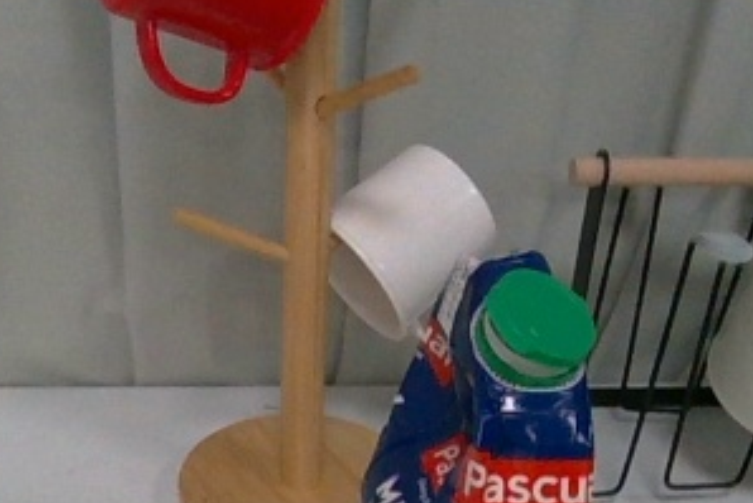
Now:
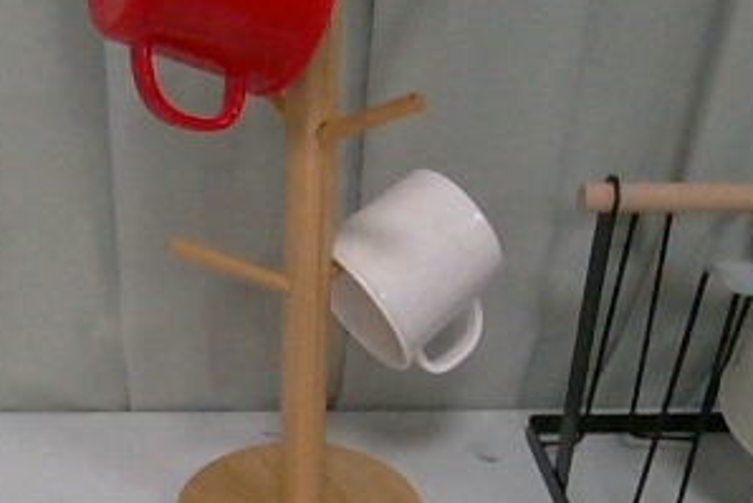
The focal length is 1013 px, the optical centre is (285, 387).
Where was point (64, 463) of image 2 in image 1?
[70, 435]
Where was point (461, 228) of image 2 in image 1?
[456, 202]
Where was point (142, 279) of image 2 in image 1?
[147, 254]
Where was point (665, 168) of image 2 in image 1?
[656, 145]
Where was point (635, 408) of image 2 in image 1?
[626, 380]
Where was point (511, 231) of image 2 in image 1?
[506, 206]
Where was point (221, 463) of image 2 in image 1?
[223, 434]
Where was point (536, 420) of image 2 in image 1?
hidden
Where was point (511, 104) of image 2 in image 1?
[505, 83]
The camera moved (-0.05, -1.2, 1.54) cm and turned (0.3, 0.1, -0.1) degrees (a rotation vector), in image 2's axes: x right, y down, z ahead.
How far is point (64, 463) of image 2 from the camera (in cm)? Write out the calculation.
Same point in image 1: (70, 435)
Lens distortion: small
Without the rotation = (70, 435) rotated by (-0.3, -0.1, 0.1) degrees = (68, 440)
Shift in y = 440 - 463 = -23 px
Pixels from centre = 440 - 387 = 53 px
Depth = (focal length * move down - pixels from centre * move ahead) / shift = (1013 * (-1.2) - 53 * 1.54) / (-23) = (-1215.6 - 81.62) / (-23) = -1297.22 / (-23) = 56.4 cm
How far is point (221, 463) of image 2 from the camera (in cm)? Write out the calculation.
Same point in image 1: (223, 434)
Lens distortion: small
Without the rotation = (223, 434) rotated by (-0.3, -0.1, 0.1) degrees = (221, 439)
Shift in y = 439 - 463 = -24 px
Pixels from centre = 439 - 387 = 52 px
Depth = (focal length * move down - pixels from centre * move ahead) / shift = (1013 * (-1.2) - 52 * 1.54) / (-24) = (-1215.6 - 80.08) / (-24) = -1295.68 / (-24) = 54.0 cm
